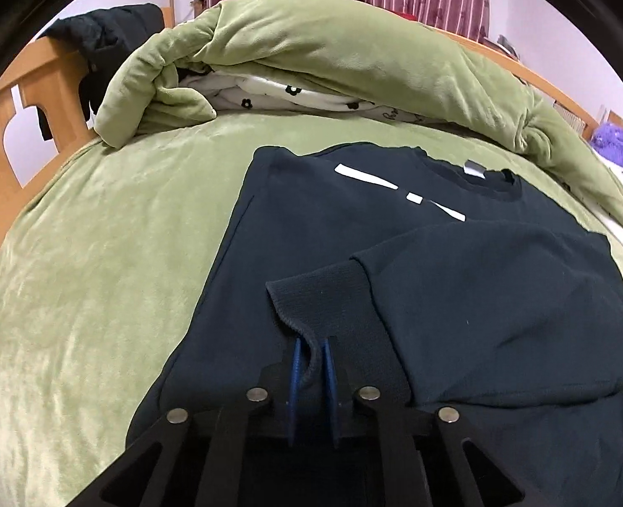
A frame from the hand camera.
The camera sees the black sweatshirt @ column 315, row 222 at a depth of 18.3 centimetres.
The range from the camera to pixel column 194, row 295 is 16.3 centimetres.
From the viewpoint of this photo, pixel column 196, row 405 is 9.5 centimetres away.
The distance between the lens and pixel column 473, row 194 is 24.6 centimetres.
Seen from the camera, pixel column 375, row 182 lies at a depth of 21.5 centimetres.
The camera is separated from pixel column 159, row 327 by 14.5 centimetres.
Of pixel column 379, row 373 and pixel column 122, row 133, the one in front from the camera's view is pixel column 379, row 373.
